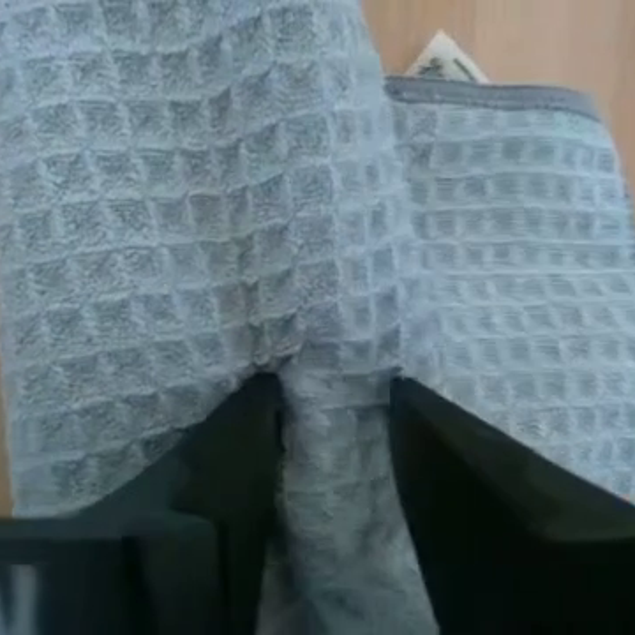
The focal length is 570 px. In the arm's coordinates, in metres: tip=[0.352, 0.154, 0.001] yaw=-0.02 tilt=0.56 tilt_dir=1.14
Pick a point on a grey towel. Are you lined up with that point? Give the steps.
Grey towel: pixel (328, 397)
Spot straight below the gripper: (331, 416)
Gap right in the image ~ -0.003 m
Gap up in the image ~ 0.004 m
Image right, in the arm's axes = (cos(yaw), sin(yaw)) = (cos(-0.02), sin(-0.02)) = (1.000, -0.020)
Image up, in the arm's axes = (-sin(yaw), cos(yaw)) = (0.020, 1.000)
Move = gap right * image right + gap up * image up = -0.003 * (1.000, -0.020) + 0.004 * (0.020, 1.000) = (-0.003, 0.004) m
Goal = tip + move = (0.352, 0.154) + (-0.003, 0.004) = (0.349, 0.158) m
Distance to move = sqrt((-0.003)**2 + 0.004**2) = 0.005 m
Lined up (within 0.02 m)? 0.005 < 0.02, so yes
